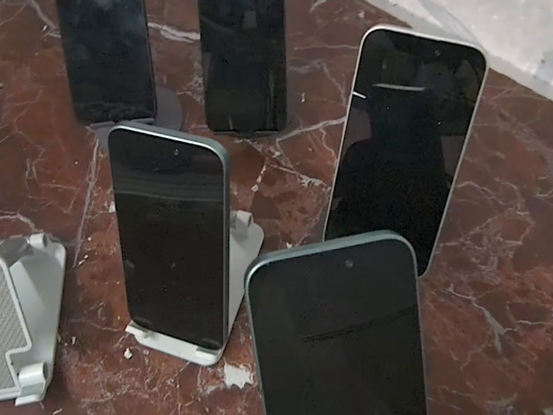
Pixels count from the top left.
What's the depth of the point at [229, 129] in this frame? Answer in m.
0.459
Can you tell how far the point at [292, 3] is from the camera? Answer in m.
0.600
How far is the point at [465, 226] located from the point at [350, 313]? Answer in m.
0.232
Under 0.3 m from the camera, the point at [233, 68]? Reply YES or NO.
NO
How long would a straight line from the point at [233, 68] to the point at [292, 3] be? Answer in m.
0.204
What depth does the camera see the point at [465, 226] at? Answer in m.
0.423
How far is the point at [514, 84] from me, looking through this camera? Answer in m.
0.509
